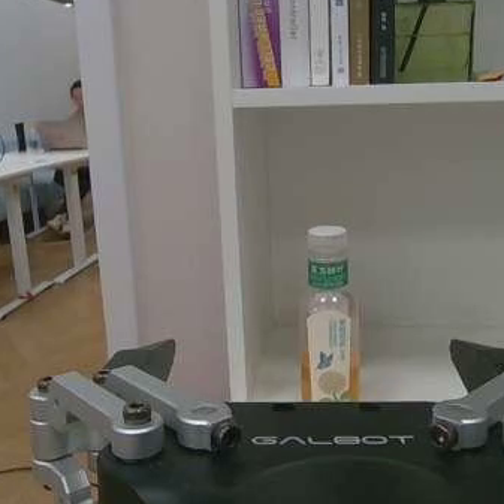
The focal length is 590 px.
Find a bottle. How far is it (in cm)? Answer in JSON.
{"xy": [329, 331], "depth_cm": 58.7}
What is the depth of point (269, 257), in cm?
85.1
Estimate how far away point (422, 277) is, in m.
0.841
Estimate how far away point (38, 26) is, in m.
5.423
